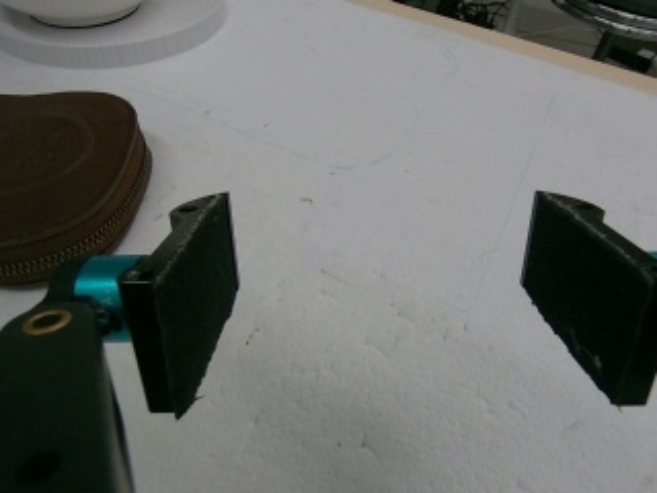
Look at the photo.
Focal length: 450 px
1. Find out if point (452, 175) is farther than 34 centimetres from the camera
no
2. Who's closer to the camera, point (267, 399) or point (345, 62)?
point (267, 399)
3. Need depth of point (222, 235) from the camera.
11.3 centimetres
4. How far away does point (226, 163) sit from the point where this was shot?
23.9 centimetres
5. At what distance from the camera does point (524, 403) appear?
15.9 centimetres
